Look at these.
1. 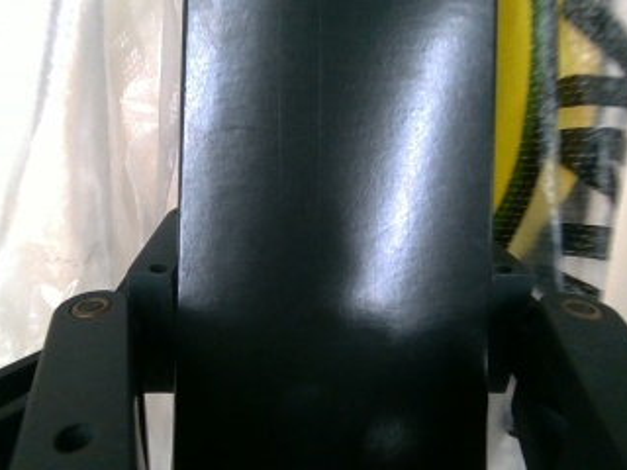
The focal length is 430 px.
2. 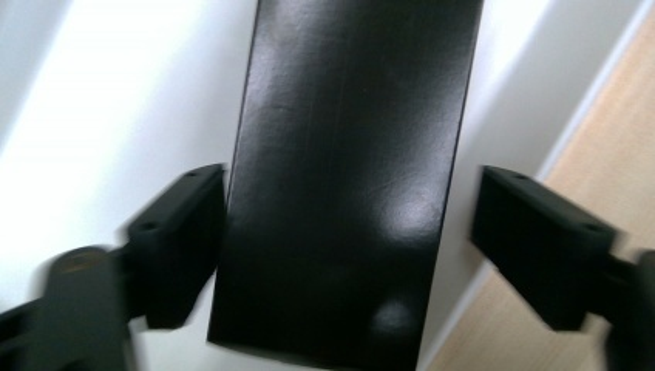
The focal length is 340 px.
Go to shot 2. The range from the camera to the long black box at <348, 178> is 0.078 m.
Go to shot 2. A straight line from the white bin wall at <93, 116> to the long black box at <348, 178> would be 0.113 m long.
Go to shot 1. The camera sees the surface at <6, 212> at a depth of 0.121 m.
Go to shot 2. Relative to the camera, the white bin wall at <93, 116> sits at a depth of 0.131 m.
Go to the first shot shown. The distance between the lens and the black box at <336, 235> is 0.074 m.
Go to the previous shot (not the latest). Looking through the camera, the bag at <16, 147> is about 0.121 m away.
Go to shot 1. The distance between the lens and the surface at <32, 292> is 0.126 m.
